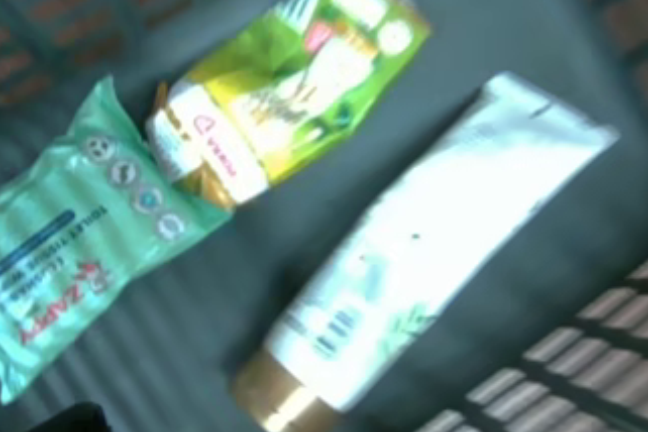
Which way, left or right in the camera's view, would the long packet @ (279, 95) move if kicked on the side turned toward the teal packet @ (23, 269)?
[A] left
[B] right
B
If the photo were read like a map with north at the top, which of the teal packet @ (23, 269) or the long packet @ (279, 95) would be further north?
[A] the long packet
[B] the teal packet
A
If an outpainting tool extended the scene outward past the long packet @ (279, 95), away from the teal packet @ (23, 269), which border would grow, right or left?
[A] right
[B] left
A
